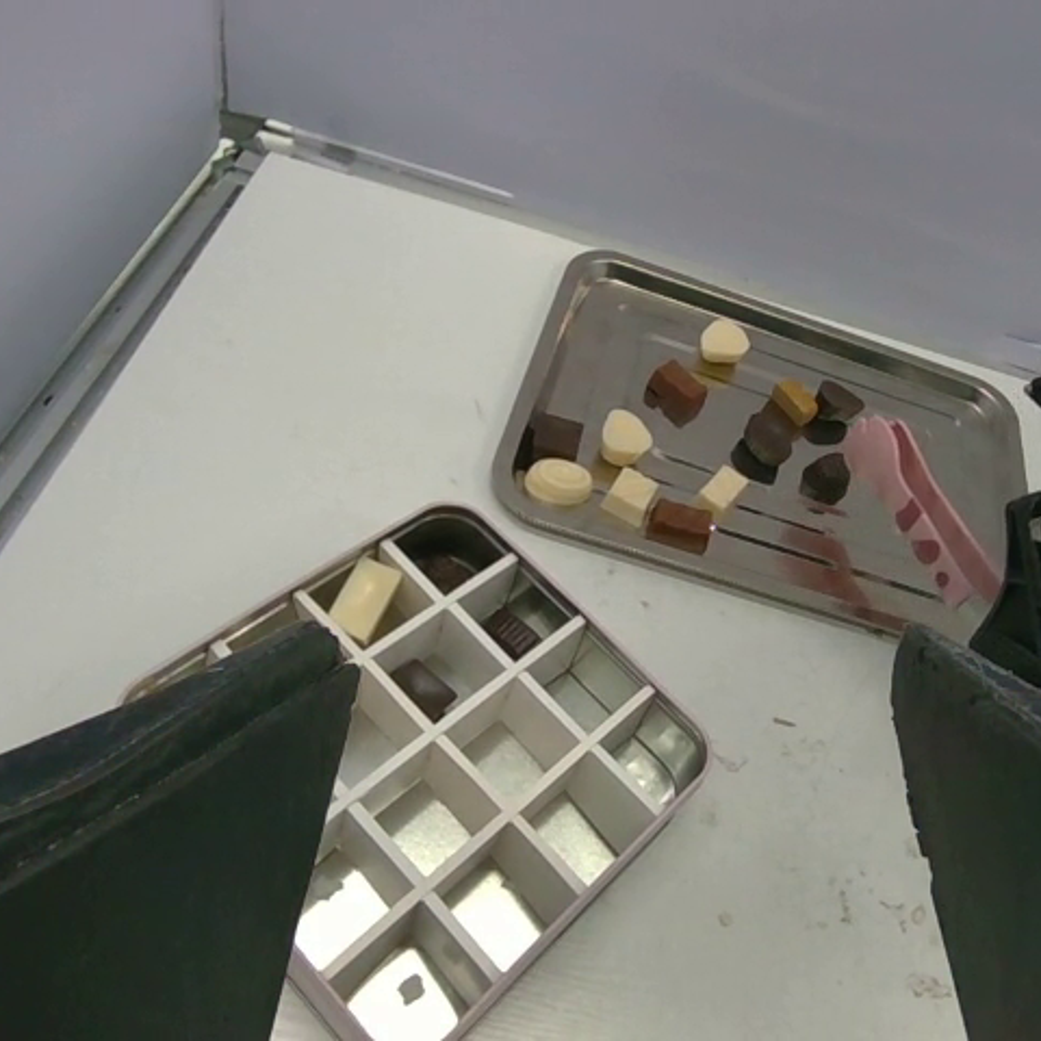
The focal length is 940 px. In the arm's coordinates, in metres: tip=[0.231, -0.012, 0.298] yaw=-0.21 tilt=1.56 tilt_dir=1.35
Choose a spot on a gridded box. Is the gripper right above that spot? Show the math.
Gridded box: pixel (497, 803)
Going straight down, the gripper lands at: (428, 1011)
Error right in the picture ≈ 0.013 m
Error up in the picture ≈ 0.068 m
Picture right, in the arm's axes = (cos(yaw), sin(yaw)) = (cos(-0.21), sin(-0.21)) = (0.978, -0.208)
Picture up, in the arm's axes = (-sin(yaw), cos(yaw)) = (0.208, 0.978)
Move = error right × picture right + error up × picture up = 0.013 × (0.978, -0.208) + 0.068 × (0.208, 0.978) = (0.027, 0.064) m
New position = tip + move = (0.231, -0.012) + (0.027, 0.064) = (0.258, 0.052) m
Length of the move = √(0.027² + 0.064²) = 0.069 m
Lined up (within 0.02 m)? 0.069 ≥ 0.02, so no
